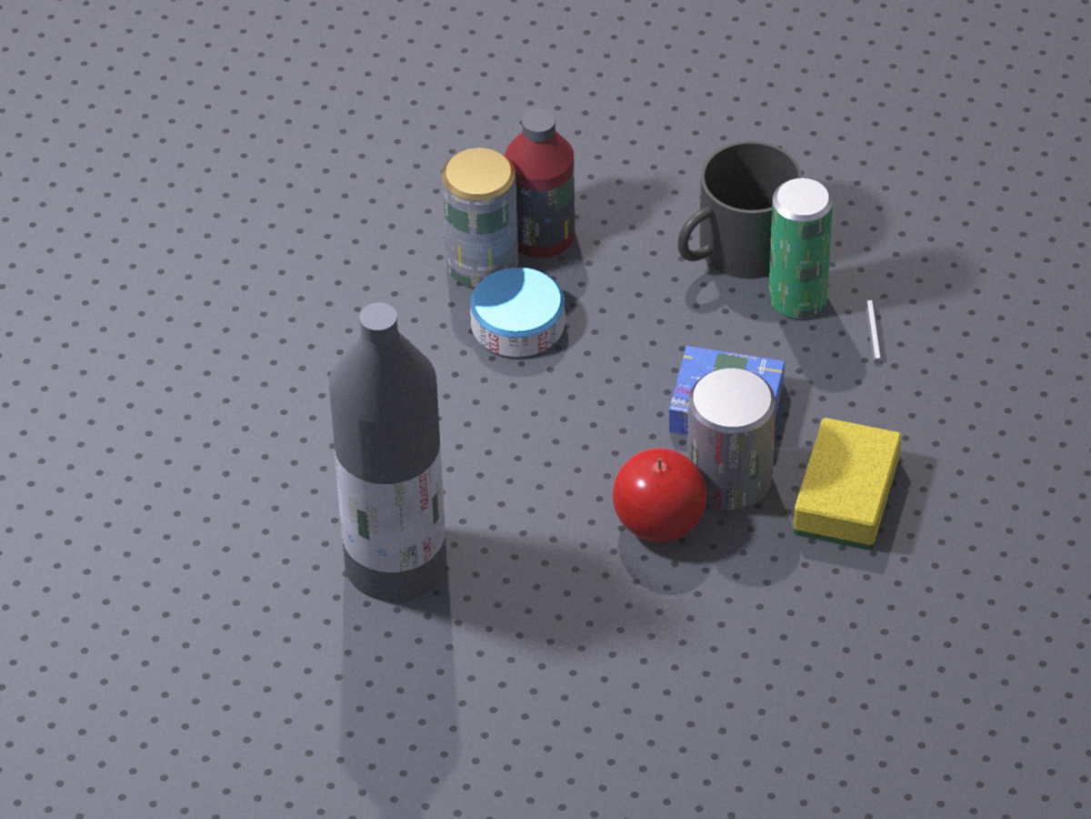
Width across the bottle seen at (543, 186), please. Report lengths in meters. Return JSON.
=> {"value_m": 0.05}
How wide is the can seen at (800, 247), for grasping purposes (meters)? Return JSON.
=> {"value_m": 0.05}
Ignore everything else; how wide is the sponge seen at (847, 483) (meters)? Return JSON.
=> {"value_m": 0.07}
